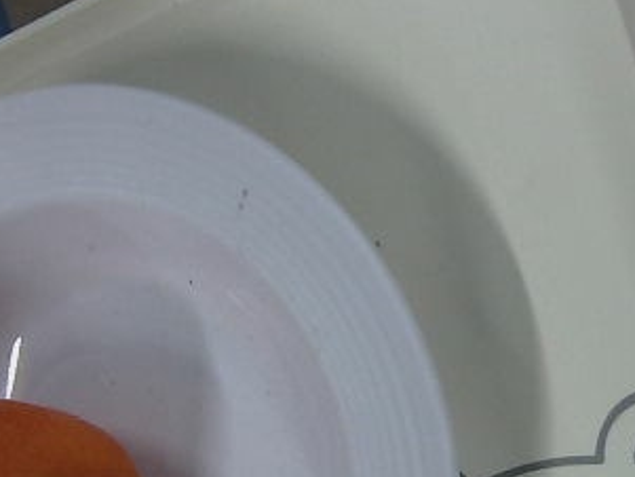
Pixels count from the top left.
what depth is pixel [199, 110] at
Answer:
26.5 cm from the camera.
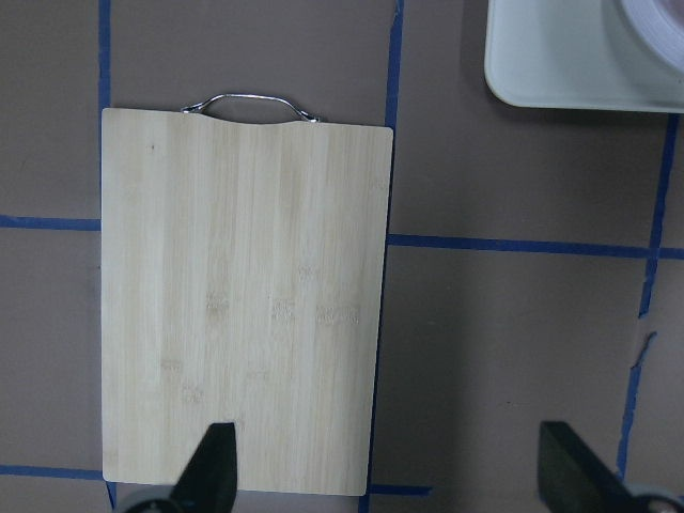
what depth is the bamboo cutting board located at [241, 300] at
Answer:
43.1 cm from the camera.
